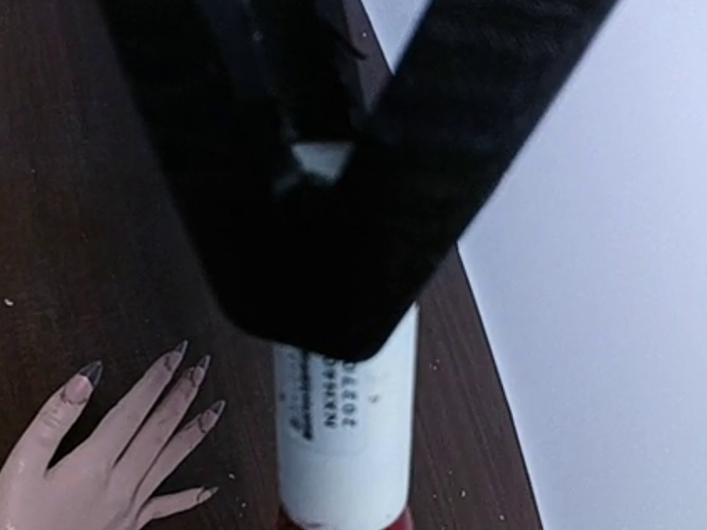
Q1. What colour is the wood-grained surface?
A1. Brown

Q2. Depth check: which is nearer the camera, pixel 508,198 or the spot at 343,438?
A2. The spot at 343,438

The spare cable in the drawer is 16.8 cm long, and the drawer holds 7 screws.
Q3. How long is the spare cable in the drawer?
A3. The spare cable is 16.8 cm long.

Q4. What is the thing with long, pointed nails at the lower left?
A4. It is a hand with its fingers spread.

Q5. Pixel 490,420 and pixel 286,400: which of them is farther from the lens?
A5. Pixel 490,420

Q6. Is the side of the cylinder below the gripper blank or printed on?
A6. Printed on

